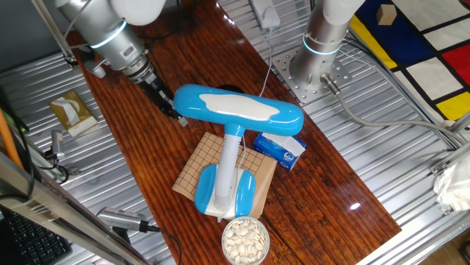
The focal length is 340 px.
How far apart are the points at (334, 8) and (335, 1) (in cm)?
2.3
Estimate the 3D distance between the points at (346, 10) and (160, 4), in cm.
52.6
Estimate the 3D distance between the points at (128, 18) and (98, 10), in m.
0.114
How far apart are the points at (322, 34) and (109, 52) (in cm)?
60.3
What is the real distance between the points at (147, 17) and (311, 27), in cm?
55.4
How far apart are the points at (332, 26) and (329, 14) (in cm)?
4.7
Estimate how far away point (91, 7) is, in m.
0.703
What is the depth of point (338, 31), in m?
0.989
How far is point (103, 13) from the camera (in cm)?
71.8
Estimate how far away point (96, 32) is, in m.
0.737
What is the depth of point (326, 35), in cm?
100.4
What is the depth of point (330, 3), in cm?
89.2
